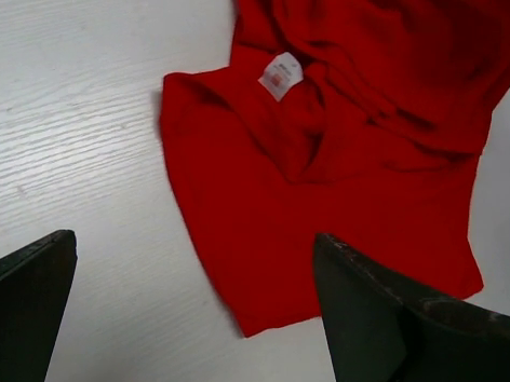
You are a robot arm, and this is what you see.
**Teleop check — nudging the hand 500 millimeters forward, would it still be short of the red cloth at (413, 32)? Answer in JSON.**
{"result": false}

**Which way is the red cloth, left or right of the gripper jaws? Answer in JSON.**
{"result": "right"}

